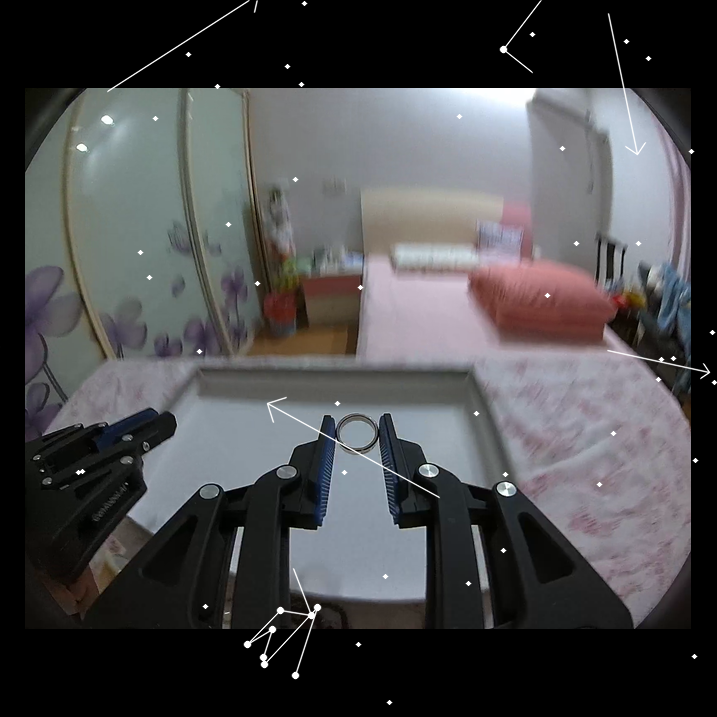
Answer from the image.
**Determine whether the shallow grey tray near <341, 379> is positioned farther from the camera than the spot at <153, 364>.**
no

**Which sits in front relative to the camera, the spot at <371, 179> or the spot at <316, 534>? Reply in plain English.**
It's the spot at <316, 534>.

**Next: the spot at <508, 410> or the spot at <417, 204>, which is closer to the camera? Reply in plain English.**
The spot at <508, 410> is the nearer one.

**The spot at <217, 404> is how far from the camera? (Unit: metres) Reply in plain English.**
That's 0.271 m.

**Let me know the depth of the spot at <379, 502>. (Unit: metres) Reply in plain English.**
About 0.172 m.

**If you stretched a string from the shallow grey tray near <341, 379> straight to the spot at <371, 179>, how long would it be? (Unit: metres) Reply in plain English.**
Estimated: 1.993 m.

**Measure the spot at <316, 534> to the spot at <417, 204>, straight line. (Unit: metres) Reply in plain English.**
Around 2.085 m, point to point.

